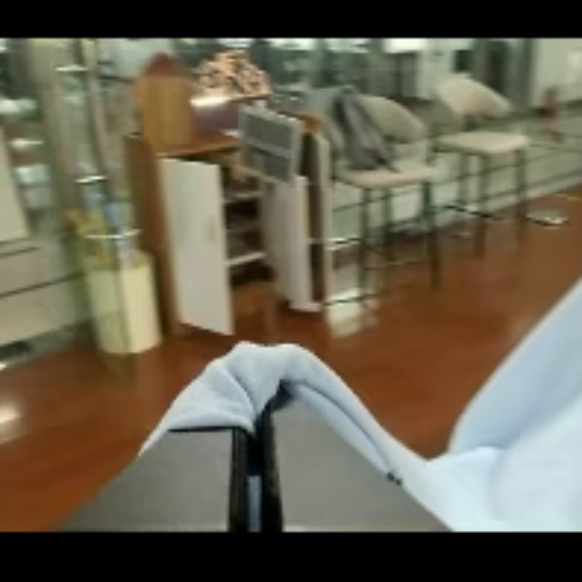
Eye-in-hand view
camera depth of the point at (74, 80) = 8.6 ft
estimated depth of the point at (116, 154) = 9.1 ft
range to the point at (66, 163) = 8.8 ft
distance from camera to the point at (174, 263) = 9.3 ft
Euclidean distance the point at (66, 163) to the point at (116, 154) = 0.6 ft
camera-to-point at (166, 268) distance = 9.4 ft
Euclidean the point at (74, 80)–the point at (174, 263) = 2.6 ft
